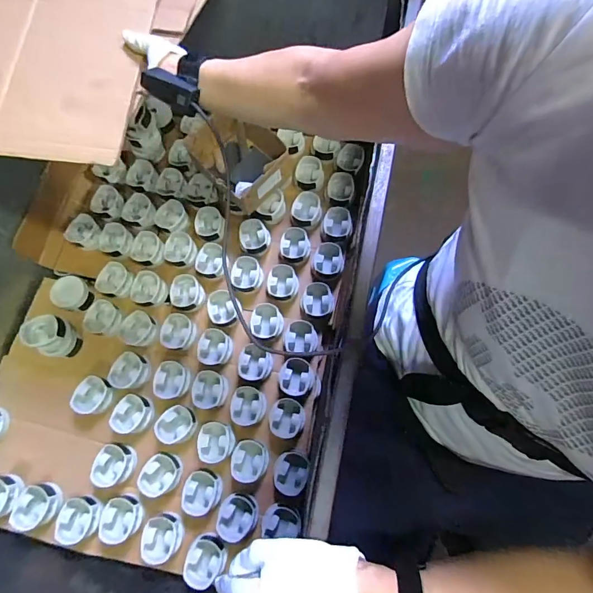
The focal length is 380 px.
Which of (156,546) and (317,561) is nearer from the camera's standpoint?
(317,561)

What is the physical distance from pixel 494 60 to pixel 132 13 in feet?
2.00

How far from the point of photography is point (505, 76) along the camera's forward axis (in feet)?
0.62

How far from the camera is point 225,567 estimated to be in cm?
70.6

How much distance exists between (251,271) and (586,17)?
0.75 metres

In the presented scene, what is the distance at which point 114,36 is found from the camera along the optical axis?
572mm

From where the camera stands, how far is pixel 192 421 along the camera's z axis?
2.544 ft

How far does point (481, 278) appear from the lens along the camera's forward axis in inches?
10.76

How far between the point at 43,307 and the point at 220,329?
434 millimetres

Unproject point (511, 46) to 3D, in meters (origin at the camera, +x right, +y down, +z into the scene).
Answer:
(0.104, -0.122, 0.184)

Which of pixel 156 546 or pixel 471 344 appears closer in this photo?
pixel 471 344

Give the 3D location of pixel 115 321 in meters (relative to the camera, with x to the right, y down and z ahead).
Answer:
(-0.404, 0.056, 0.850)

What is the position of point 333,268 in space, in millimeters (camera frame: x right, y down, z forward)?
(85, -64, 866)

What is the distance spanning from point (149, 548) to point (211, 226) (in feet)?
2.20

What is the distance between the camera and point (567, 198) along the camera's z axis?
20.0 centimetres

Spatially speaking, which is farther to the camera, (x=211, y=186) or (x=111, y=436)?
(x=211, y=186)

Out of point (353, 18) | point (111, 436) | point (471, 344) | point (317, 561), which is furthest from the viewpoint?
point (111, 436)

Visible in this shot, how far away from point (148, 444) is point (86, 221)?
0.54m

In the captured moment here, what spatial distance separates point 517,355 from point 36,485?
89.5cm

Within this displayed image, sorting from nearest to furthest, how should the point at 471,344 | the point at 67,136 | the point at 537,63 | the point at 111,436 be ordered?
the point at 537,63
the point at 471,344
the point at 67,136
the point at 111,436

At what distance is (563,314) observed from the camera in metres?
0.23

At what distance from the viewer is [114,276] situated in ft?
2.88

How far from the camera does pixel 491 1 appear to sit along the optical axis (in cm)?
19.3
